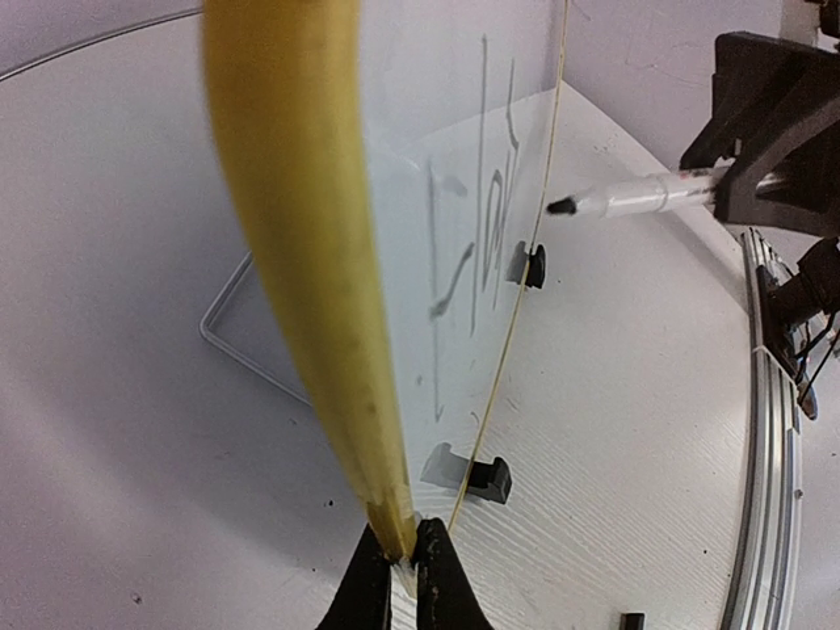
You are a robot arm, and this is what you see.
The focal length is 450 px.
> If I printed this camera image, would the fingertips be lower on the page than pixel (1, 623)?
no
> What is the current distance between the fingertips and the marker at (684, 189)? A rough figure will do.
11 cm
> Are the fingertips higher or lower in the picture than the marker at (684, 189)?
lower
